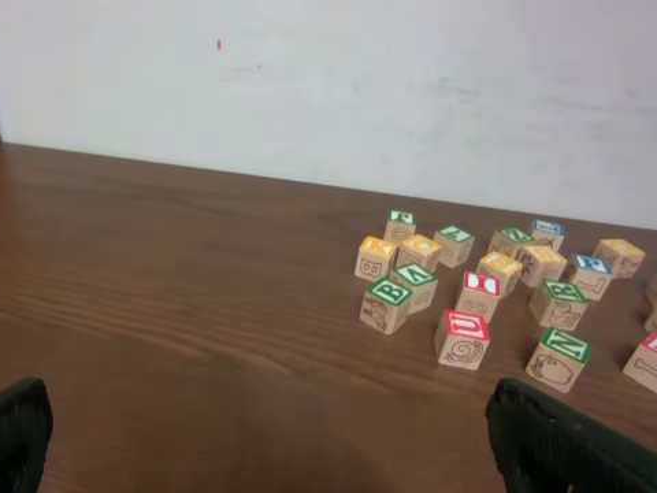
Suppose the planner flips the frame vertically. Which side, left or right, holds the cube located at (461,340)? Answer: right
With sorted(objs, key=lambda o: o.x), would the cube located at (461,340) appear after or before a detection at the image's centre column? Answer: after
